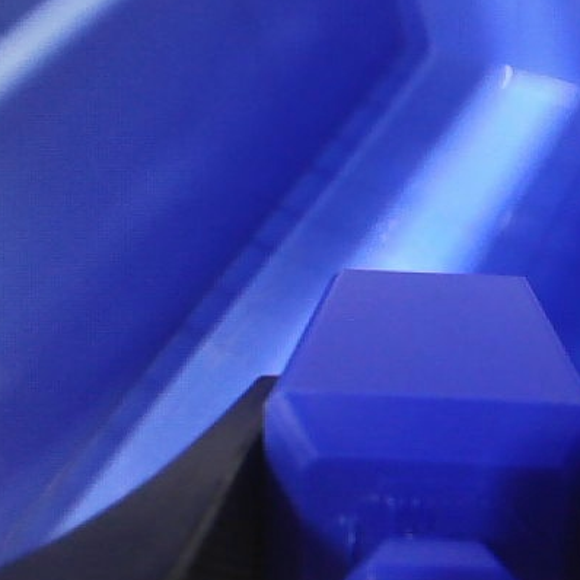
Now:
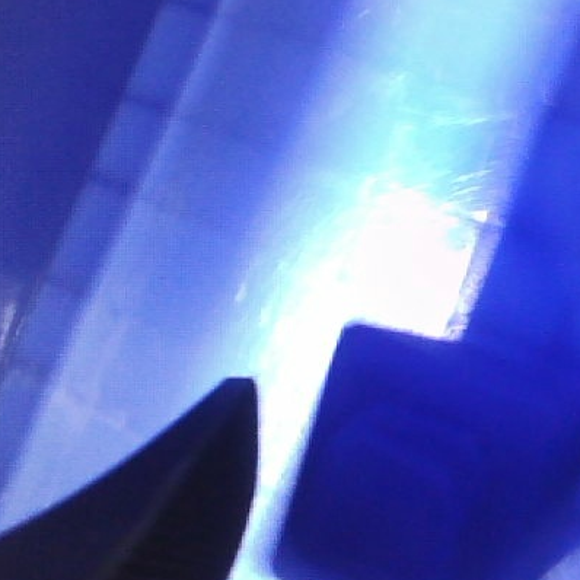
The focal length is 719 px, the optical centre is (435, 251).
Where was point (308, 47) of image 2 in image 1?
[369, 195]
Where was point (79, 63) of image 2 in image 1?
[255, 180]
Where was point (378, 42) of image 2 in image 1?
[407, 197]
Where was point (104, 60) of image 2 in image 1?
[265, 182]
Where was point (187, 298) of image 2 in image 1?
[280, 309]
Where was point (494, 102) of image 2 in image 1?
[464, 231]
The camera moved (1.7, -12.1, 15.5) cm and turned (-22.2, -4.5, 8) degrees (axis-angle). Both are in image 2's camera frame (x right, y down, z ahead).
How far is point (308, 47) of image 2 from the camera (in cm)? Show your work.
Same point in image 1: (369, 195)
Lens distortion: small
With the camera's turn undone = (369, 195) rotated by (22.2, 4.5, -8) degrees = (393, -101)
Shift in y = -101 - 47 = -148 px
Pixels from centre = -101 - 251 = -352 px
Depth = (focal length · move down - pixels from centre · move ahead) / shift = (719 · (-12.1) - (-352) · 15.5) / (-148) = (-8699.9 - (-5456)) / (-148) = -3243.9 / (-148) = 21.9 cm
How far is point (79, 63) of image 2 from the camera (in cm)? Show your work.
Same point in image 1: (255, 180)
Lens distortion: small
With the camera's turn undone = (255, 180) rotated by (22.2, 4.5, -8) degrees = (268, -97)
Shift in x = 268 - 79 = 189 px
Pixels from centre = 268 - 435 = -167 px
Depth = (focal length · move right - pixels from centre · move ahead) / shift = (719 · 1.7 - (-167) · 15.5) / 189 = (1222.3 - (-2588.5)) / 189 = 3810.8 / 189 = 20.2 cm
